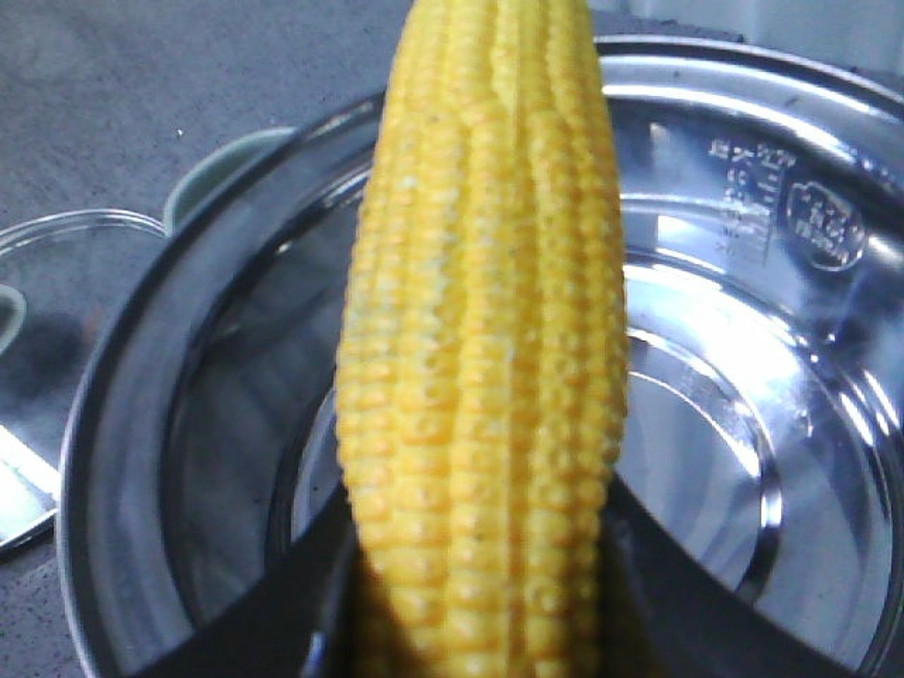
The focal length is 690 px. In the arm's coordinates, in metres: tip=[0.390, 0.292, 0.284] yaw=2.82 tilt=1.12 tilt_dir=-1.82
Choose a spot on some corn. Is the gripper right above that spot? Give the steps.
Corn: at (485, 352)
Where the gripper would land: (461, 512)
Error right in the picture: about 0.010 m
Error up in the picture: about -0.003 m
Picture right, in the arm's axes = (cos(yaw), sin(yaw)) = (cos(2.82), sin(2.82)) = (-0.949, 0.316)
Picture up, in the arm's axes = (-sin(yaw), cos(yaw)) = (-0.316, -0.949)
Move = error right * picture right + error up * picture up = 0.010 * (-0.949, 0.316) + (-0.003) * (-0.316, -0.949) = (-0.009, 0.006) m
Target = tip + move = (0.390, 0.292) + (-0.009, 0.006) = (0.381, 0.298) m
Distance to move = sqrt((-0.009)^2 + 0.006^2) = 0.011 m
Lined up (within 0.02 m)? 0.011 < 0.02, so yes
